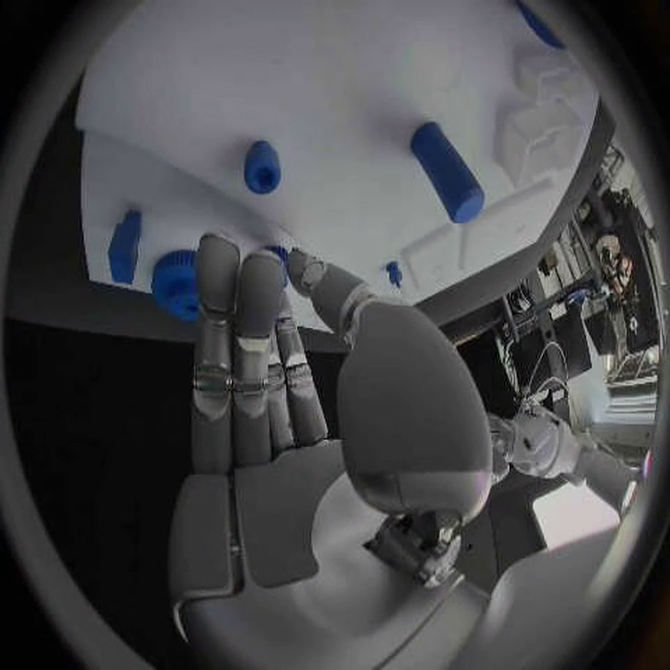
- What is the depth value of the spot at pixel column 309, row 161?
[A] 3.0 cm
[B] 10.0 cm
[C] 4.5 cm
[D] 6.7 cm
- D
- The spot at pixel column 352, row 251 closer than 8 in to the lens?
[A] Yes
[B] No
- A
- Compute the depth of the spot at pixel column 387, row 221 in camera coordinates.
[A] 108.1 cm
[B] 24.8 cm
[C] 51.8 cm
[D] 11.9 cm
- D
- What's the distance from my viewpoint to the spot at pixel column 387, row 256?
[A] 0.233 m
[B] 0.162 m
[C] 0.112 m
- B
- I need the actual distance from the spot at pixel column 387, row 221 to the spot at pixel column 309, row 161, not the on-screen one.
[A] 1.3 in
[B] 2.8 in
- B
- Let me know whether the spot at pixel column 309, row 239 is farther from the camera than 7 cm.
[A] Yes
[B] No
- A
